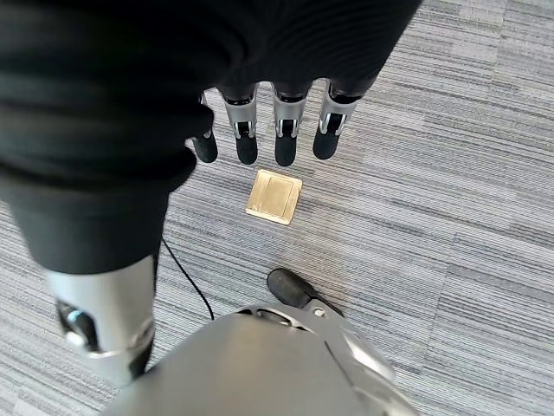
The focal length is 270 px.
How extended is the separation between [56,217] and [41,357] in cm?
80.3

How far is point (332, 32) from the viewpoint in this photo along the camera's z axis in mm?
68

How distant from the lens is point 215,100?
624 millimetres

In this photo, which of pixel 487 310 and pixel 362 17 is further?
pixel 487 310

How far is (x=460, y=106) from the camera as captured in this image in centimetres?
55.5

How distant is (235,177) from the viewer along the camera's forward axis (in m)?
0.60

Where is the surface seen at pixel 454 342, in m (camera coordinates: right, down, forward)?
(0.367, 0.233, 0.524)

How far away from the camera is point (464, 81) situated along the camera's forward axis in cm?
55.9

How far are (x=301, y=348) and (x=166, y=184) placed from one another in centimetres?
11.1

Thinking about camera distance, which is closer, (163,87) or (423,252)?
(163,87)

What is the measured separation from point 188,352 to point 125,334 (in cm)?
1.7

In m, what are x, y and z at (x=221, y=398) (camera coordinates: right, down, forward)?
(-0.010, 0.042, 0.066)

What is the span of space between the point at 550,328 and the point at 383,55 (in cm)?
70.1

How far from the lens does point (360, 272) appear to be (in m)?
0.55

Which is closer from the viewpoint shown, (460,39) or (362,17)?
(362,17)

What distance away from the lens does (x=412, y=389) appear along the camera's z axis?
53.3 centimetres

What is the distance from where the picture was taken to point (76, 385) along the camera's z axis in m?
0.60
